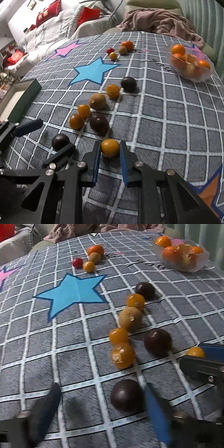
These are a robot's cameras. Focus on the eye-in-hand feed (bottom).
Would the dark purple fruit at 126,395 make it through a 4 centimetres-wide passage? (yes/no) Answer: Yes.
Tell me how far into the scene the dark purple fruit at 126,395 sits, measured from the camera. I need it in cm. A rough figure will do. Write numbers in words. Answer: Ten centimetres.
